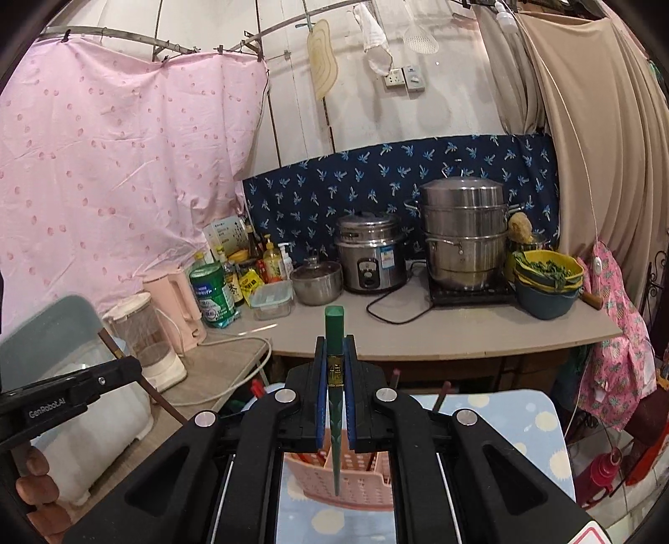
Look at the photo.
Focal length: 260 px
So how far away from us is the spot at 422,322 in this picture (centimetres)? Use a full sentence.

The spot at 422,322 sits 69.8 centimetres from the camera.

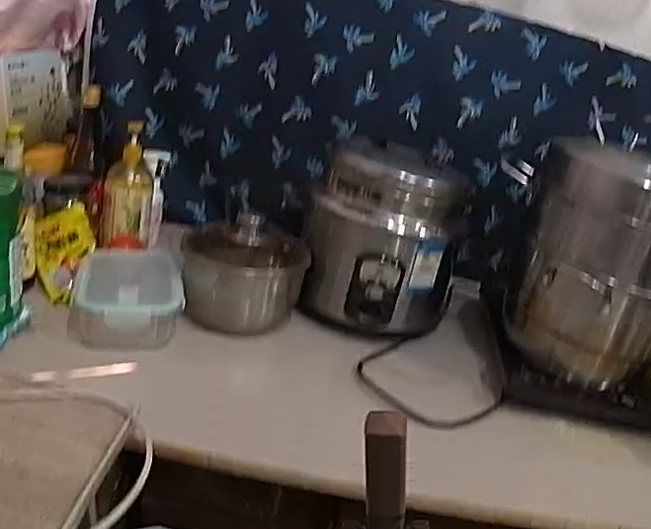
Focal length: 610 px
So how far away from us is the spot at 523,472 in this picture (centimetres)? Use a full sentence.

The spot at 523,472 sits 67.0 centimetres from the camera.

